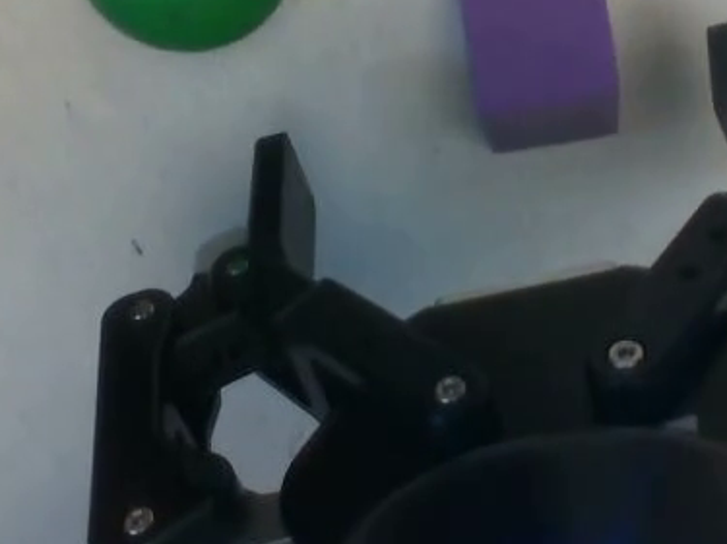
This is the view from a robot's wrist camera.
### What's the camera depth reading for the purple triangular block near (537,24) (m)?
It's about 0.239 metres away.

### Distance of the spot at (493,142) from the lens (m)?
Around 0.269 metres.

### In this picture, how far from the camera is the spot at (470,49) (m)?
0.243 metres or so.

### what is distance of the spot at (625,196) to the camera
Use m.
0.289 metres or so.

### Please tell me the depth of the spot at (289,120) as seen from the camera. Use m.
Roughly 0.281 metres.

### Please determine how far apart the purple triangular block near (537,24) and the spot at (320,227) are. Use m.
0.086 metres or so.

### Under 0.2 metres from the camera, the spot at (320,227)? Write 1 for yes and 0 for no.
0

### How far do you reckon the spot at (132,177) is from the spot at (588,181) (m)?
Approximately 0.112 metres.

